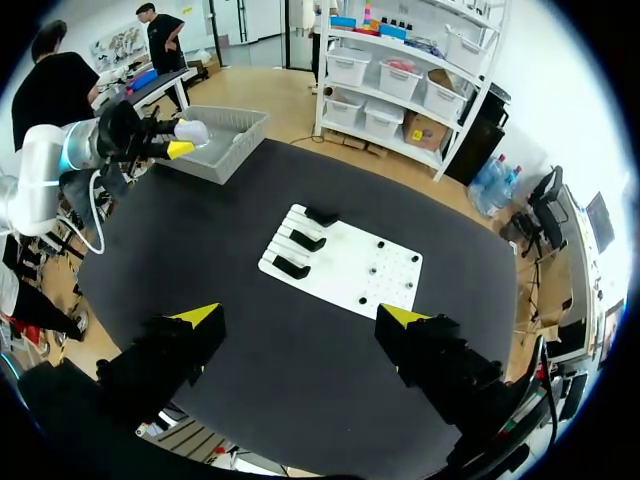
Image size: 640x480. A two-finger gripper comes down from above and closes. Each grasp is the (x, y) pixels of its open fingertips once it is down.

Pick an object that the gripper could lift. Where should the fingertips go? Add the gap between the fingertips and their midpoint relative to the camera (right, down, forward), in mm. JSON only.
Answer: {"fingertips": [[301, 253], [311, 235]], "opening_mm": 41, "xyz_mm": [-1, 21, 391]}

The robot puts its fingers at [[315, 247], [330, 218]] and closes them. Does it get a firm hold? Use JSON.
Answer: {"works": false, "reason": "blocked"}

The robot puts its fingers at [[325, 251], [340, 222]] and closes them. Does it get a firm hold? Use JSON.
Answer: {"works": false, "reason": "blocked"}

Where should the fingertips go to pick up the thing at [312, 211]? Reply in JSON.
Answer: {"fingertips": [[313, 231], [327, 211]]}

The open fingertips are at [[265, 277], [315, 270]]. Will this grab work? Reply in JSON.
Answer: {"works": false, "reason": "slips"}

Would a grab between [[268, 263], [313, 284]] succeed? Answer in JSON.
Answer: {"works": true}

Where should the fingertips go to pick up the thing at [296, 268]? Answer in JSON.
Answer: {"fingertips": [[286, 281], [296, 262]]}

